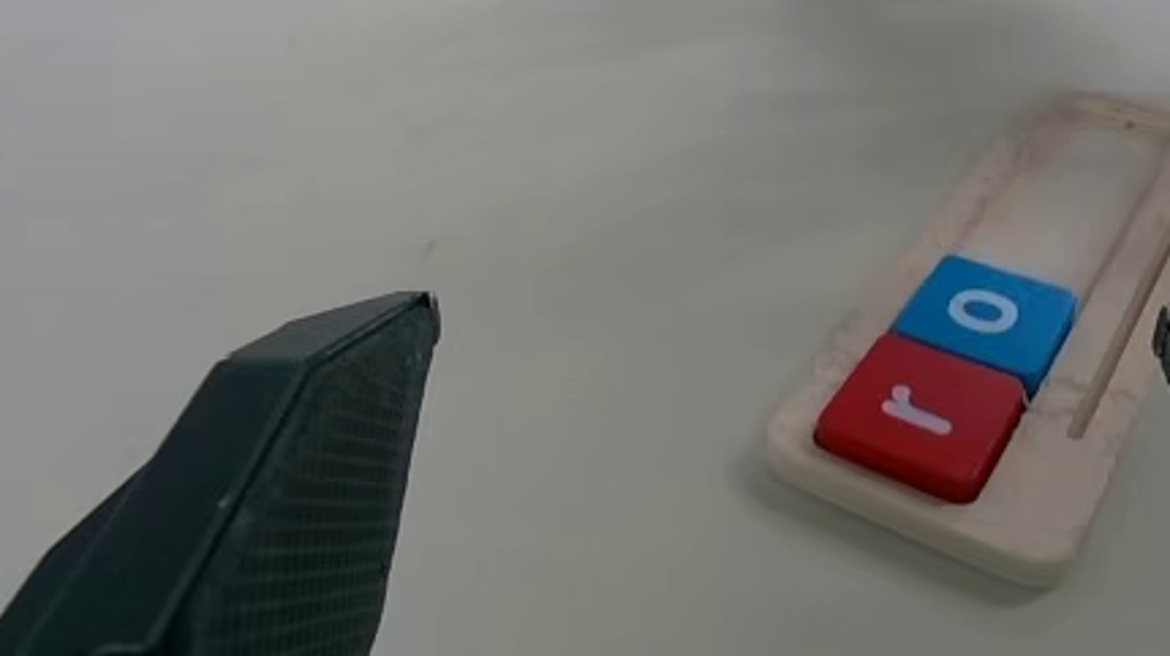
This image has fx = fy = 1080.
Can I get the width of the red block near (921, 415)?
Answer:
1.2 in.
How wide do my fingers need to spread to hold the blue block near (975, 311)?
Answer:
1.2 in.
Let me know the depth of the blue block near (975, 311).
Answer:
8.3 in.
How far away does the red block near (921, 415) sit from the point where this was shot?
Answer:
7.4 in.
